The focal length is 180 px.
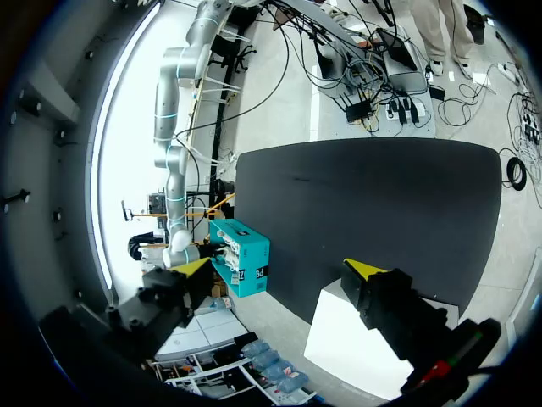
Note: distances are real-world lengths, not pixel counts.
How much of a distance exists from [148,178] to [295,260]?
3.216m

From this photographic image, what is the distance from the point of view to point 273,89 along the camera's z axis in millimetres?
2031

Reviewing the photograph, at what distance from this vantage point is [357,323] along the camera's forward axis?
11.88 inches

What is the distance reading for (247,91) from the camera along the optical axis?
2.585 meters

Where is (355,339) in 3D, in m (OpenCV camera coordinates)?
(0.193, 0.337, 0.297)

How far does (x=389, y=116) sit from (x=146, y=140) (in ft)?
11.746

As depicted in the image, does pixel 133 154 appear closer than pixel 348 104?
No

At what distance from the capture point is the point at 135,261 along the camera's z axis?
263.6 cm

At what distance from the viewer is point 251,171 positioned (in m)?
0.929

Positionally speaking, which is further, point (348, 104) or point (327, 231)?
point (348, 104)

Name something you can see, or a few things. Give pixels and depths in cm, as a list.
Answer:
- teal shoebox [241, 267]: 71.7 cm

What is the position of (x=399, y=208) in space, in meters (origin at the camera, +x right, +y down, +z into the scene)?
(0.314, 0.022, 0.371)

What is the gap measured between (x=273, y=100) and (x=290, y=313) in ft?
8.557

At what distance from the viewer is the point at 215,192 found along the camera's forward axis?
2.949 m

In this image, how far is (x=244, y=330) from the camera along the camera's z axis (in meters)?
2.597

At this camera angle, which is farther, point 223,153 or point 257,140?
point 223,153

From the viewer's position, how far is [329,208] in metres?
0.550

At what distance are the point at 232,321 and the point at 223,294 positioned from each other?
625 millimetres
